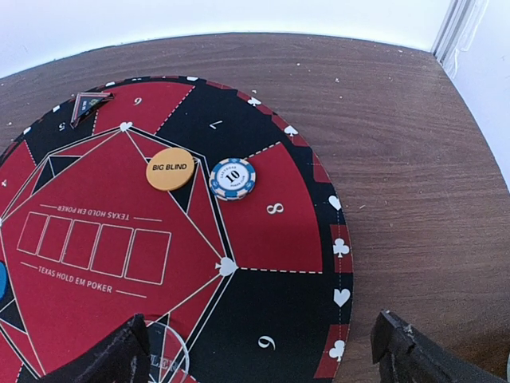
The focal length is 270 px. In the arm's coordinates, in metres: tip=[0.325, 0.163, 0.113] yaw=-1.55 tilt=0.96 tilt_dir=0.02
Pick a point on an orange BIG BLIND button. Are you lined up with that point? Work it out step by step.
Orange BIG BLIND button: at (170, 170)
Where the gripper would land if lowered straight down: (264, 336)
Error right in the picture ≈ -0.086 m
Error up in the picture ≈ 0.145 m
Picture right, in the arm's axes = (cos(yaw), sin(yaw)) = (cos(-1.55), sin(-1.55)) = (0.021, -1.000)
Picture up, in the arm's axes = (-sin(yaw), cos(yaw)) = (1.000, 0.021)
Move = error right * picture right + error up * picture up = -0.086 * (0.021, -1.000) + 0.145 * (1.000, 0.021) = (0.143, 0.089) m
Target = tip + move = (0.325, 0.163) + (0.143, 0.089) = (0.468, 0.252) m
Length of the move = sqrt(0.143^2 + 0.089^2) = 0.168 m
Lined up (within 0.02 m)? 0.168 >= 0.02, so no
